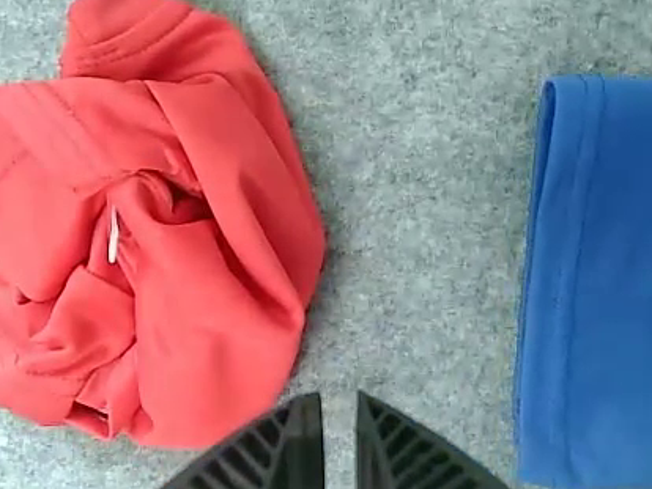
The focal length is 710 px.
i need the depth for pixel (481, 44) 0.275 meters
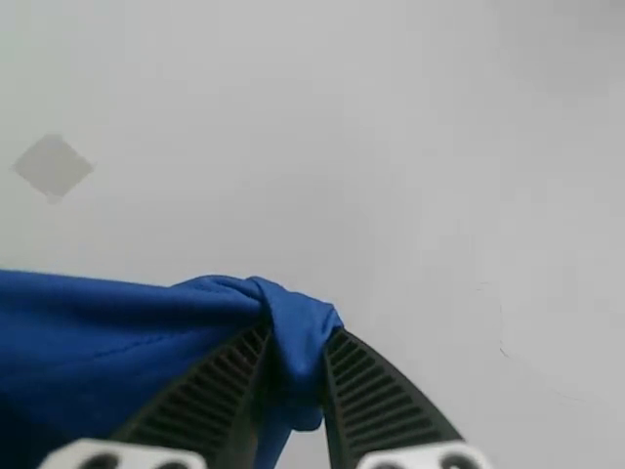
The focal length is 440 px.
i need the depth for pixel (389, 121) 0.390 meters
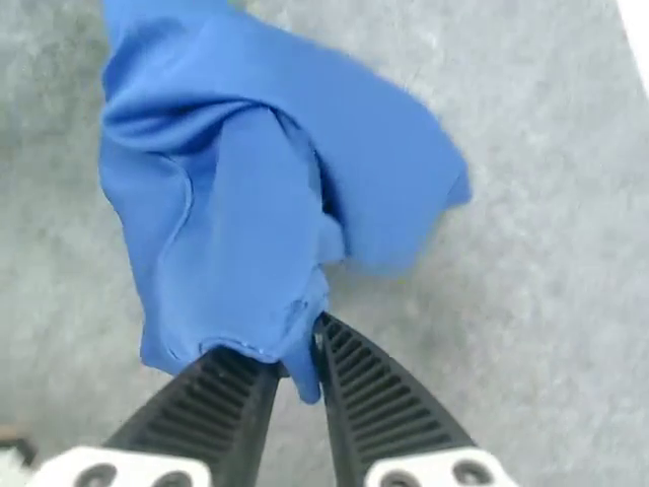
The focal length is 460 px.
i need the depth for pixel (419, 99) 0.311 meters
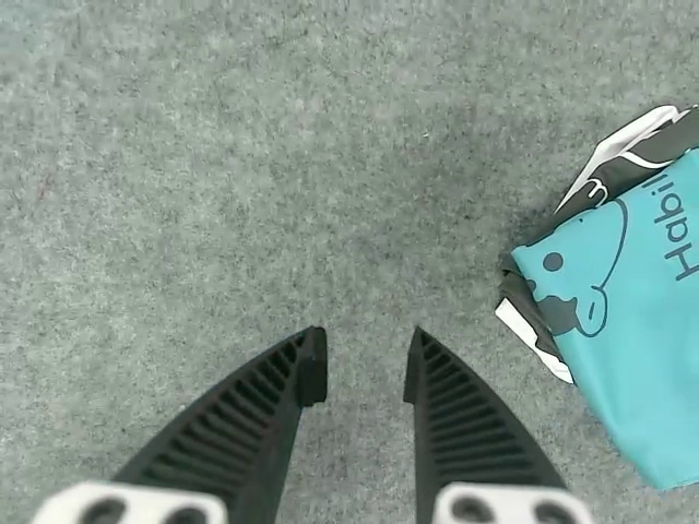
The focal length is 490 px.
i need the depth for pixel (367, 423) 0.287 meters
